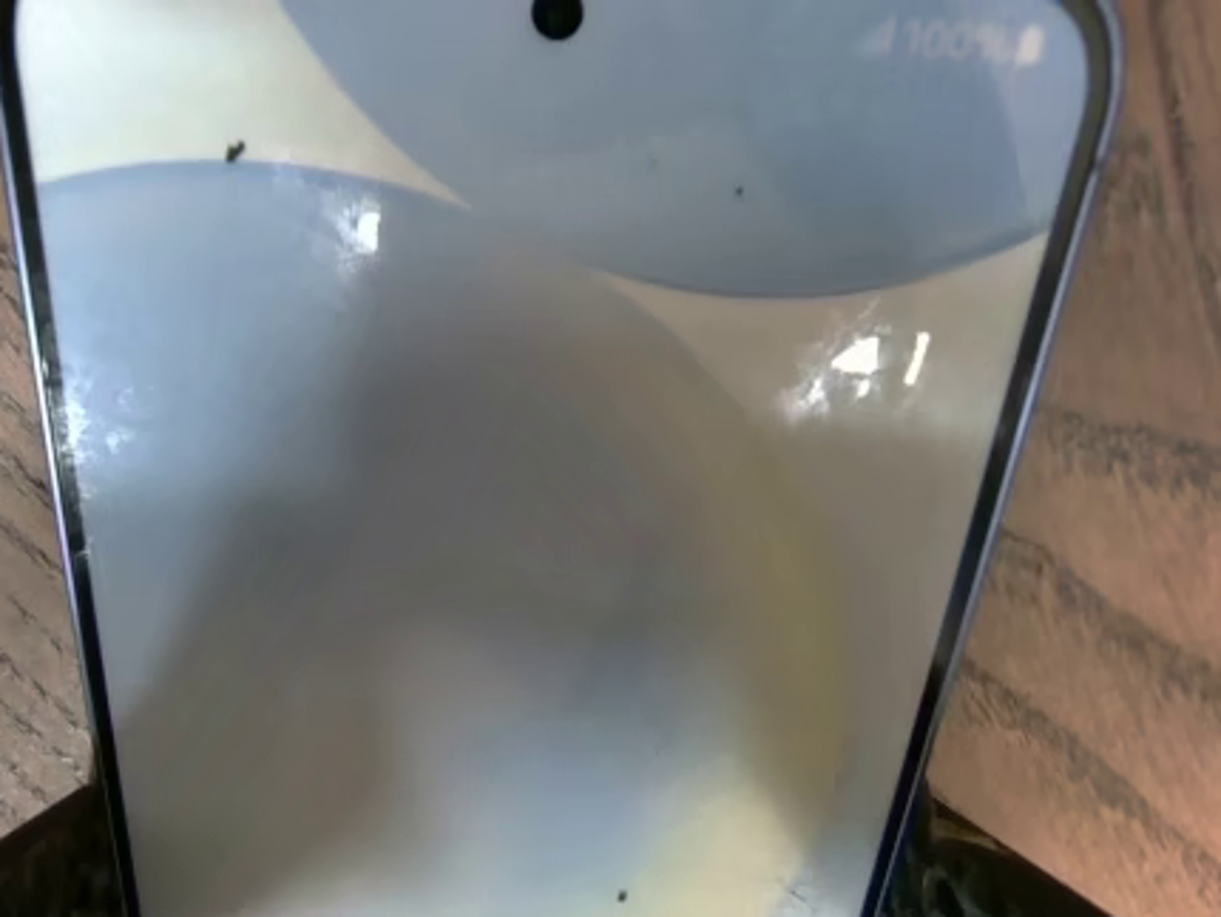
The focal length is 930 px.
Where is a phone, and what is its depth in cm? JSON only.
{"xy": [546, 293], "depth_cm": 6.9}
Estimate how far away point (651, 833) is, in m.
0.086
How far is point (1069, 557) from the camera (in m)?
0.086
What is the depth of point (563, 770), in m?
0.083
